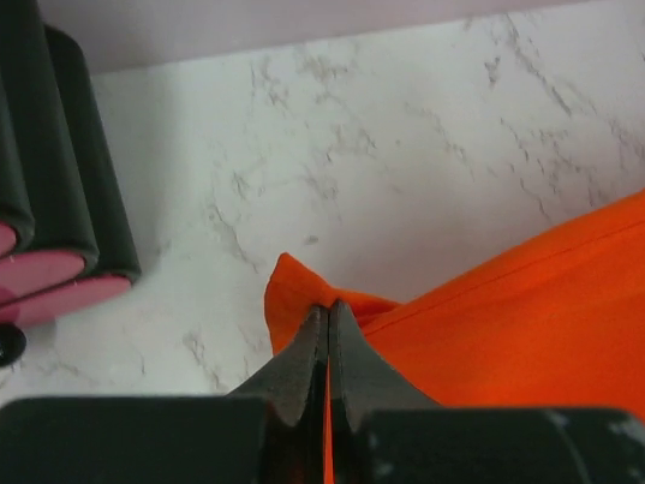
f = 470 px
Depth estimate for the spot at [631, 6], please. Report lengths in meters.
Around 0.393 meters.

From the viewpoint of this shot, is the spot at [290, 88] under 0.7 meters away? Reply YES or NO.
YES.

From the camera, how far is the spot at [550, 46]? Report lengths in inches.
The camera is 15.2 inches from the spot at [550, 46].

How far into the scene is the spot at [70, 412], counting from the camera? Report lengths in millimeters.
Somewhere near 34 millimeters.

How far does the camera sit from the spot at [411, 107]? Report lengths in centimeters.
It's roughly 37.7 centimeters from the lens.

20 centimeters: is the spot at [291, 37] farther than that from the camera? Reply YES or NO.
YES.

